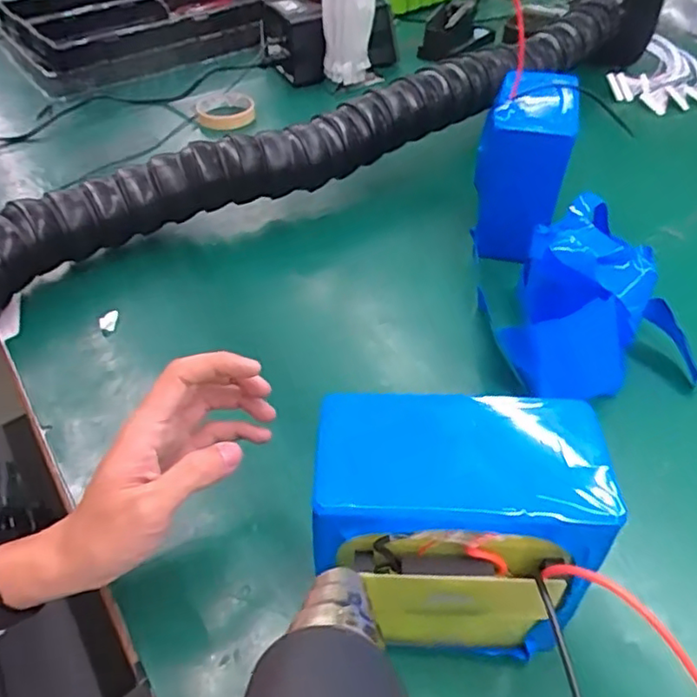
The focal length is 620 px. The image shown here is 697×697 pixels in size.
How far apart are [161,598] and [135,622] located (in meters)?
0.022

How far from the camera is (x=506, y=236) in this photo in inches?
25.08

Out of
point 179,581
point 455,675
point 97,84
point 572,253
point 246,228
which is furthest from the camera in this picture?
point 97,84

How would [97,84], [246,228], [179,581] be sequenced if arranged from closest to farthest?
1. [179,581]
2. [246,228]
3. [97,84]

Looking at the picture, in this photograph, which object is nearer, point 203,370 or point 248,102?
point 203,370

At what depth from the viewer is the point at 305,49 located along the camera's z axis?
0.944m

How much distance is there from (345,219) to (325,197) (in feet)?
0.116

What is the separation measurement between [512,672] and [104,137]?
0.824m

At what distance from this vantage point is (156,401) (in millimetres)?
344

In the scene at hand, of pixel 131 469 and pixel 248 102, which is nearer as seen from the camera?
pixel 131 469

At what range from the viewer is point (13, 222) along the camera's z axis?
1.886ft

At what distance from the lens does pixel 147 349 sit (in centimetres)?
55.5

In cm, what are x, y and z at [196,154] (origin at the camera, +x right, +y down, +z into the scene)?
(-16.2, -20.7, 65.2)

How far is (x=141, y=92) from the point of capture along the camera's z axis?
95.9 cm

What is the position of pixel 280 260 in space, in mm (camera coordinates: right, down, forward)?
(-73, -94, 662)

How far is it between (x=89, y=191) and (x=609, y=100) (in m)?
0.739

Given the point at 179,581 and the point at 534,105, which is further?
the point at 534,105

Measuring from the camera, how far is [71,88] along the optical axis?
970 millimetres

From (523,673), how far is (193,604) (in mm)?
207

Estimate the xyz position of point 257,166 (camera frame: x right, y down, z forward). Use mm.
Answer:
(-100, -200, 676)

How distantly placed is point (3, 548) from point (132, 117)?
731mm

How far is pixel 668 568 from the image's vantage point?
1.404 ft

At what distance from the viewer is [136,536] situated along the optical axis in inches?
12.75
